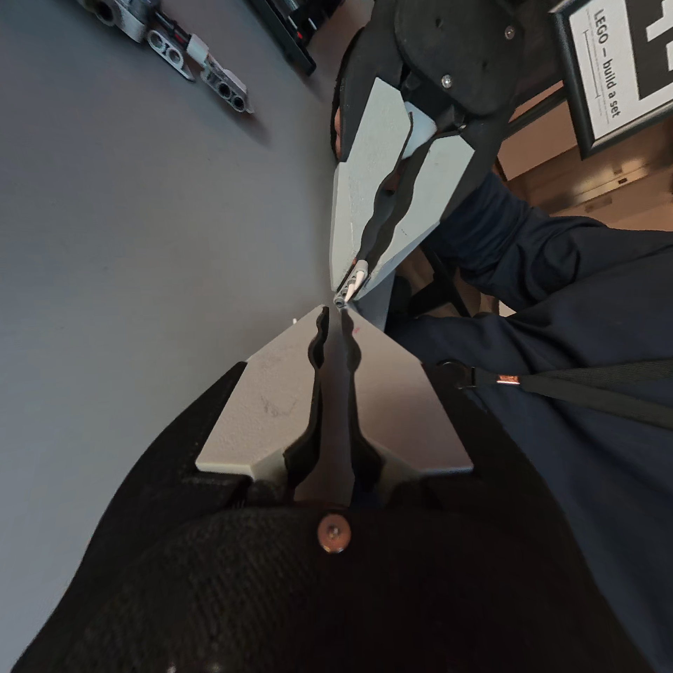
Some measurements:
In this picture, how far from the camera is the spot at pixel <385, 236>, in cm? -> The depth is 15.8cm.
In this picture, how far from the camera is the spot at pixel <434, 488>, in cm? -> The depth is 6.0cm.
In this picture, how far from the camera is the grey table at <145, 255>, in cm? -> The depth is 11.6cm.
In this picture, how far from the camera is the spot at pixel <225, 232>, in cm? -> The depth is 14.4cm.
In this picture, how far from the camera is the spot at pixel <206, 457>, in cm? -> The depth is 6.6cm.
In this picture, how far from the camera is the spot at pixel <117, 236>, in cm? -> The depth is 11.0cm.
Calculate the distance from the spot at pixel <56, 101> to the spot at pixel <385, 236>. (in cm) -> About 14.6cm.
